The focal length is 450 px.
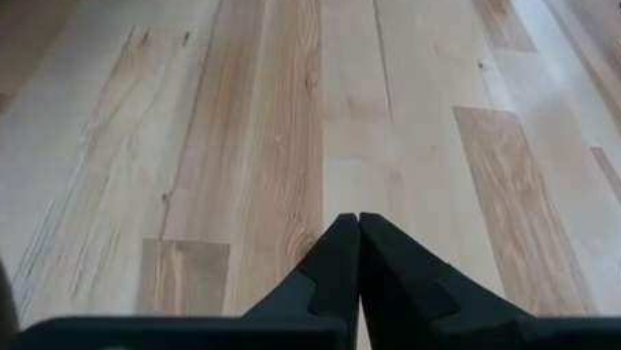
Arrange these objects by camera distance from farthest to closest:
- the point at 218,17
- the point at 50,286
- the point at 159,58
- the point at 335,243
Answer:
the point at 218,17
the point at 159,58
the point at 50,286
the point at 335,243

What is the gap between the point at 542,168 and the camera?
271 mm

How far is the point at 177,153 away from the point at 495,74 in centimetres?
23.6

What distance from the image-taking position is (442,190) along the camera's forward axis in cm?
24.9

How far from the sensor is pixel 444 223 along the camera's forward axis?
0.24 metres

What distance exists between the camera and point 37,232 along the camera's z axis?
203 mm

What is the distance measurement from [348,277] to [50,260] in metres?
0.17

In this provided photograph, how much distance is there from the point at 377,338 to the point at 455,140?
211 mm

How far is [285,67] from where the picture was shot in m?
0.30

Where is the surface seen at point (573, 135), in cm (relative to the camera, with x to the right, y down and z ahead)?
(17.9, -2.7, 29.5)

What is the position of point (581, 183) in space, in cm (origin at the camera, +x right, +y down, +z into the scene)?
(16.7, 0.5, 26.7)

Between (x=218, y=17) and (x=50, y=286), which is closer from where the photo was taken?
(x=50, y=286)

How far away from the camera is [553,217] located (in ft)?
0.81

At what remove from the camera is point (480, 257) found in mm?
225

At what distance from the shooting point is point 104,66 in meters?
0.28

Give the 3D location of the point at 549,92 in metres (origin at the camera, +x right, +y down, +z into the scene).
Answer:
(0.177, -0.061, 0.320)

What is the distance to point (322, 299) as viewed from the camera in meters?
0.06

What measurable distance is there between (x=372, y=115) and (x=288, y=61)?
0.235 ft

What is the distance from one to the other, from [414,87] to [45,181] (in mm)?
228

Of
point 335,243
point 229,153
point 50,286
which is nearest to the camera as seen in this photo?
point 335,243

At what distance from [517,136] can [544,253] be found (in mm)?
87

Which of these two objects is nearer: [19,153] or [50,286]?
[50,286]

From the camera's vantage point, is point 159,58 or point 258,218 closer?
point 258,218
